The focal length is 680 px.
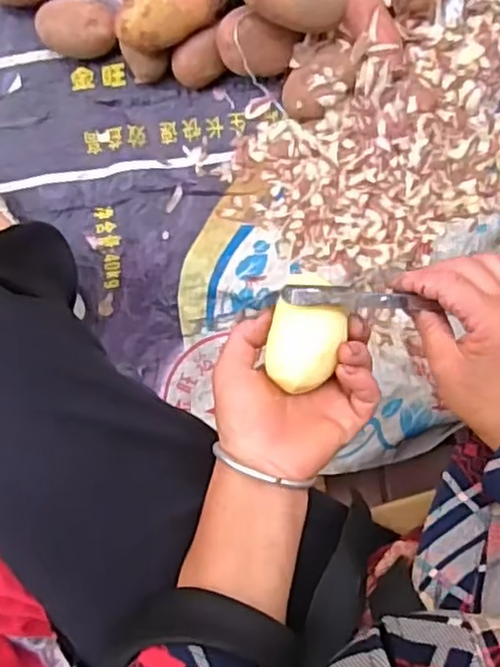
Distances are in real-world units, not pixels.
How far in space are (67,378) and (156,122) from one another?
494 mm

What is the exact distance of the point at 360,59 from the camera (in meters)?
0.755

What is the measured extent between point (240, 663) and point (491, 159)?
2.032 feet

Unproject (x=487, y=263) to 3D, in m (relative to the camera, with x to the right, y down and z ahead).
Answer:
(0.157, -0.045, 0.440)

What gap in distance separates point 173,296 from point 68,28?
0.311 metres

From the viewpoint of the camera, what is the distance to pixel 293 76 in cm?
76.8

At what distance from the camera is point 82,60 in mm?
841

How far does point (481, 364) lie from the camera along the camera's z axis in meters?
0.408

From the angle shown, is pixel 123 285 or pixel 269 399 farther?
pixel 123 285

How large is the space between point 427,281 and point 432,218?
0.374 m

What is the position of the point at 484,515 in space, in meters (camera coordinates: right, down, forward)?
(0.151, 0.118, 0.417)

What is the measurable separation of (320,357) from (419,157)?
1.419 ft

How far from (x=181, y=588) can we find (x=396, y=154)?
553 mm

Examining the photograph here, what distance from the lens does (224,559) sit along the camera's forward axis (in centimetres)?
39.8

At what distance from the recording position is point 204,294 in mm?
796

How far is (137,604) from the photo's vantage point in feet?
1.321

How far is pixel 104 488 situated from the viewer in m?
0.409

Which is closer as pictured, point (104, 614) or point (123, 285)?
point (104, 614)

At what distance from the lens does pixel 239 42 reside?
74.5 centimetres

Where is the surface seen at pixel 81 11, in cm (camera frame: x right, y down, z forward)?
(-18.2, -35.1, 79.5)

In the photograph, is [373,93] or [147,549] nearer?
[147,549]
